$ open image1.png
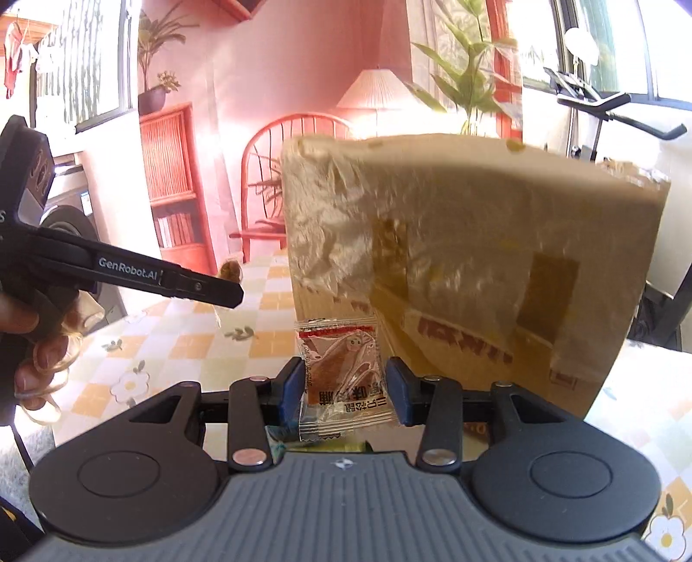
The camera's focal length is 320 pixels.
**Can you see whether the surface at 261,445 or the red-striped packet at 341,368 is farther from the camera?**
red-striped packet at 341,368

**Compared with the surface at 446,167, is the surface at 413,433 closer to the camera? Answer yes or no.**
no

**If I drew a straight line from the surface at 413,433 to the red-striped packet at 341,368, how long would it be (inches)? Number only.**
5.5

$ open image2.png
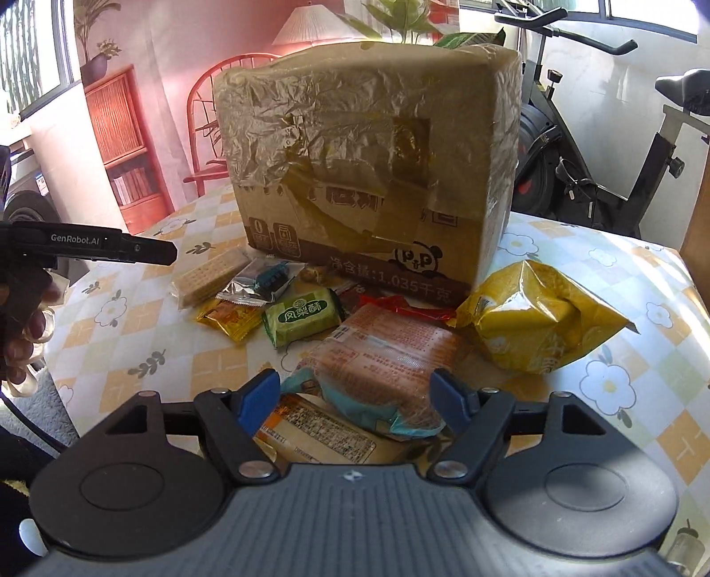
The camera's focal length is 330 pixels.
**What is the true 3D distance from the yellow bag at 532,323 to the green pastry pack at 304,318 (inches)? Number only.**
7.2

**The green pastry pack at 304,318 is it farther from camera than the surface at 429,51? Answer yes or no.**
yes

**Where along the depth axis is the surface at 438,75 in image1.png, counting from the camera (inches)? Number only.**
30.6

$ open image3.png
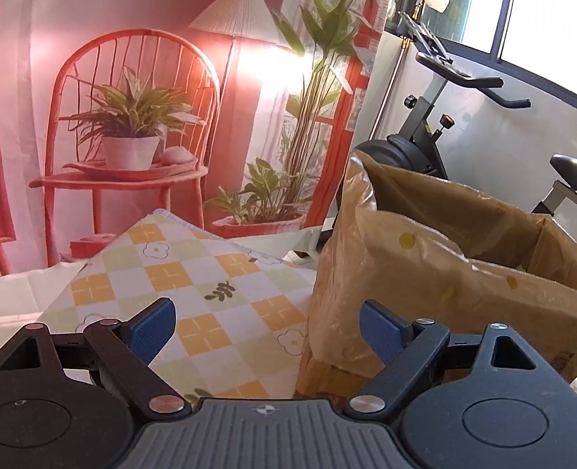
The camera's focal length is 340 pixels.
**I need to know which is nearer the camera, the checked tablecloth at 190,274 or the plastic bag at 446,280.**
plastic bag

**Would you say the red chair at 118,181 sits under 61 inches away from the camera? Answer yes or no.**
yes

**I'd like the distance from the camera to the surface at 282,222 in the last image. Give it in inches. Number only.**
44.6

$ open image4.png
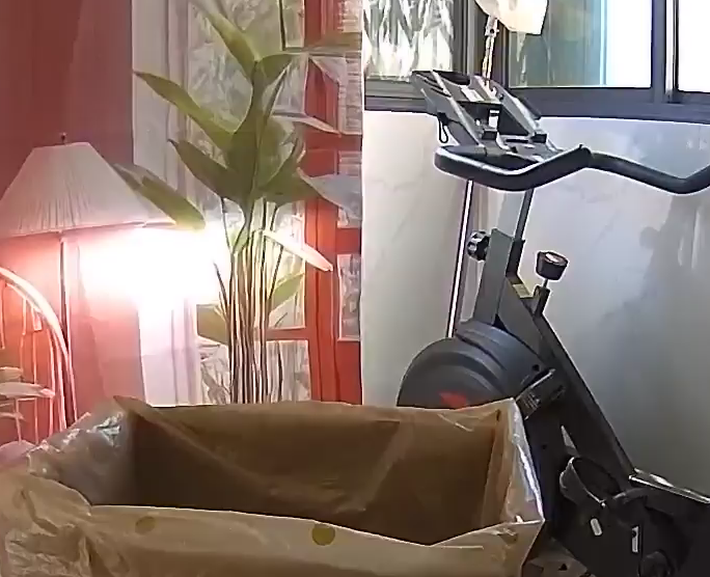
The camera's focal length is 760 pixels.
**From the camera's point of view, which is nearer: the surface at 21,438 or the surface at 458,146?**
surface at 21,438

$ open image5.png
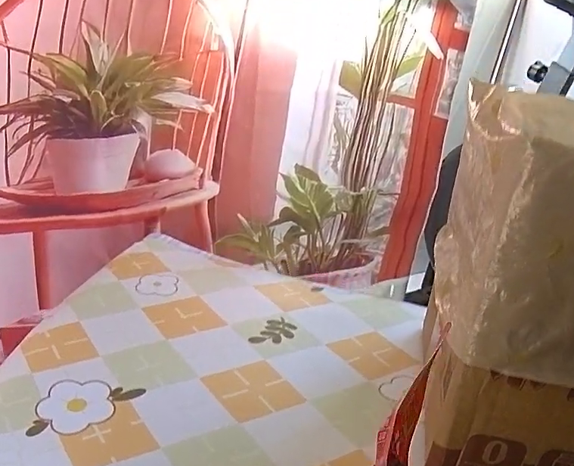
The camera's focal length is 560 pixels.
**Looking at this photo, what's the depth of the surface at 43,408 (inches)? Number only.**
13.4

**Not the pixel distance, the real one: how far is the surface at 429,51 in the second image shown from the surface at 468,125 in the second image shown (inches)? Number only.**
2.2

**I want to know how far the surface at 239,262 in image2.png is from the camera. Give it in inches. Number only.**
14.4

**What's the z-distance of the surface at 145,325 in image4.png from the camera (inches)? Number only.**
43.7

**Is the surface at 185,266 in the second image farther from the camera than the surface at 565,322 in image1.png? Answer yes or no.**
yes

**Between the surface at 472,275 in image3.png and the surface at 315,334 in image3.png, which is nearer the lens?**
surface at 472,275 in image3.png

